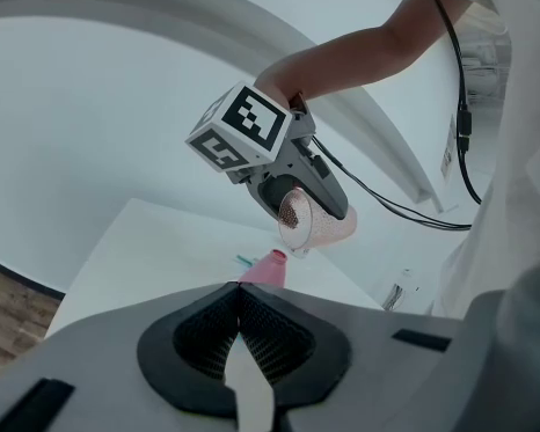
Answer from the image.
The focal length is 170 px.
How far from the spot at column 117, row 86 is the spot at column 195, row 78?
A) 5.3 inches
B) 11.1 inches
B
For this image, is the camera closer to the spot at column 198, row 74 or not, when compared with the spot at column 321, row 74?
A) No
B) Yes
A
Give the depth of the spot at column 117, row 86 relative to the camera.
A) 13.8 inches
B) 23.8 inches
A
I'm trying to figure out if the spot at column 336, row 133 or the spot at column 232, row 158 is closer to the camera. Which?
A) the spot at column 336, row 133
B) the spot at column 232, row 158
B
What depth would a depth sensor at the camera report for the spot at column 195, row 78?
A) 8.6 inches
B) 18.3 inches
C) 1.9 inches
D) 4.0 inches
B
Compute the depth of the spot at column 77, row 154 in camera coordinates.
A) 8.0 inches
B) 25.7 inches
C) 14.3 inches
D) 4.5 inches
C
